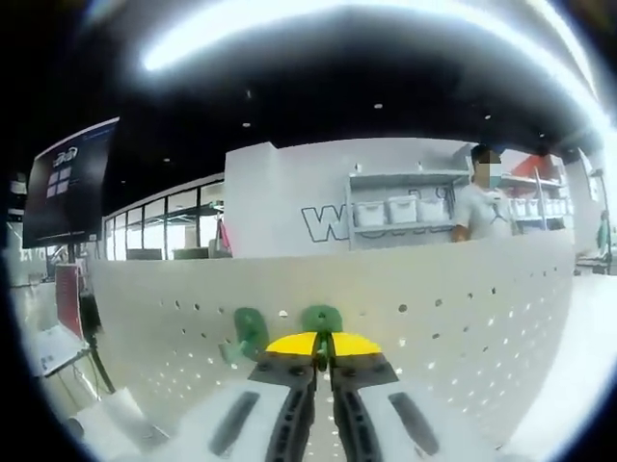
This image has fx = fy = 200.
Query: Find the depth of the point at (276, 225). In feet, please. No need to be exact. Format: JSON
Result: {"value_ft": 9}
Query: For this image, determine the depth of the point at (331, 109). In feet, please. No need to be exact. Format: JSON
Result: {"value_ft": 7}
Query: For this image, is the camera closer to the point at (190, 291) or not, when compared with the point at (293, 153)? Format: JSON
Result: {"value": true}
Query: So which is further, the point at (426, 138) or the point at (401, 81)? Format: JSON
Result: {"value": "point at (426, 138)"}
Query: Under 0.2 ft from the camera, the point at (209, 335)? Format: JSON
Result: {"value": false}
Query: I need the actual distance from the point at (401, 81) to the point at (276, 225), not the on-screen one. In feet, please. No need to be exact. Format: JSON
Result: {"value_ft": 8}
